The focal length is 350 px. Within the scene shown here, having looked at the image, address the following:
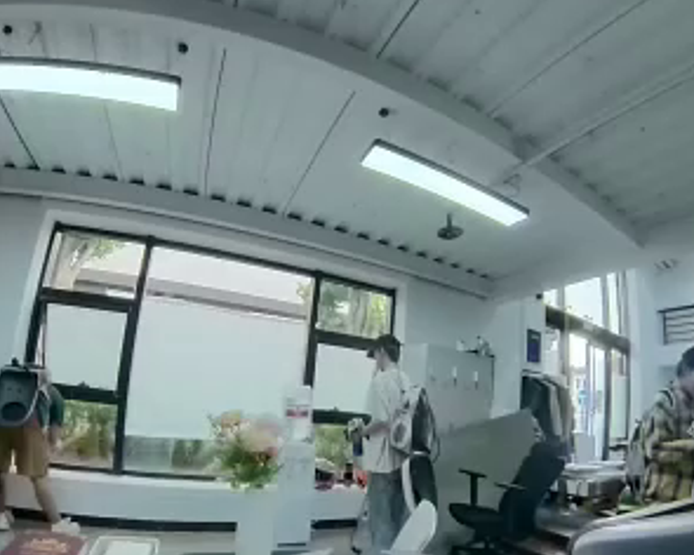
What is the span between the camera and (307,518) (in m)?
2.431

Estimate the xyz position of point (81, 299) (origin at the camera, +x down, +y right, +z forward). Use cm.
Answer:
(8.0, -241.6, 286.3)

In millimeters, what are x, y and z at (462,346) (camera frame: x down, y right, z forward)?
(688, 1204, 3546)

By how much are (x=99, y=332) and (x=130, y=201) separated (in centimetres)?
119.9

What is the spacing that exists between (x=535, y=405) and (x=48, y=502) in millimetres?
5089

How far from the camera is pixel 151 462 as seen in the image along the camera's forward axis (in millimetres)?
2668

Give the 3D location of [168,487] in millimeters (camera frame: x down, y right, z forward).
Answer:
(1642, -1505, 2376)

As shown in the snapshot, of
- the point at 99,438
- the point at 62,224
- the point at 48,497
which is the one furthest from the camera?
the point at 62,224

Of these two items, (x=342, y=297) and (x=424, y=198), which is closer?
(x=424, y=198)

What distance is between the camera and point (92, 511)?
6.829ft

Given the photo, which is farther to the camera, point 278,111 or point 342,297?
point 342,297

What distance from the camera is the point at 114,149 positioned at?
256.1 cm

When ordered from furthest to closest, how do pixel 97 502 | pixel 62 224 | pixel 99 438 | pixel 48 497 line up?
pixel 62 224, pixel 99 438, pixel 97 502, pixel 48 497

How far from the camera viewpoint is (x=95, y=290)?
2949 mm

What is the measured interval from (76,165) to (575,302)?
7.053 metres

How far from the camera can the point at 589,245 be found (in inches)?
126.19

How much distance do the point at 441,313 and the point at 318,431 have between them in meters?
1.958

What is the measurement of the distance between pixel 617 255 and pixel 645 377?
195.41 inches

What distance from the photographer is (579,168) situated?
2305 mm

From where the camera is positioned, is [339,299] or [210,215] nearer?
[210,215]

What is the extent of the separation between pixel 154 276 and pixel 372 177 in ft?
7.123

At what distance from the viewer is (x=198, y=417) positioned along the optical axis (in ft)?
9.768

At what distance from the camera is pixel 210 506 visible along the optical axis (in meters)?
2.445
